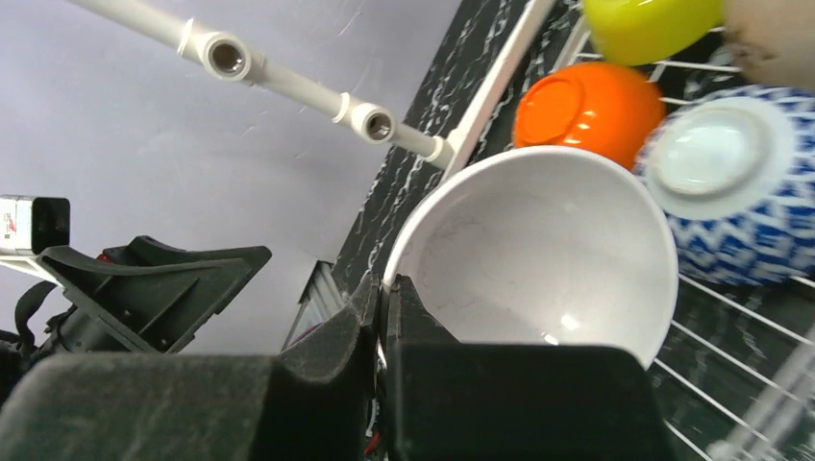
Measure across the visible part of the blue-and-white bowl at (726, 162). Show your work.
Actual size ≈ 10.4 cm
Edge pixels: (724, 90), (724, 282)
Size in the image = 282 − 90 = 192 px
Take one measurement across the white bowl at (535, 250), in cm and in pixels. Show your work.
Actual size ≈ 9.8 cm
Edge pixels: (402, 228), (676, 267)
Size in the image = √((676 − 402)² + (267 − 228)²) = 277 px
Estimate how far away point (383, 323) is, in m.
0.11
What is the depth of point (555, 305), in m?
0.18
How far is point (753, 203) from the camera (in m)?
0.19
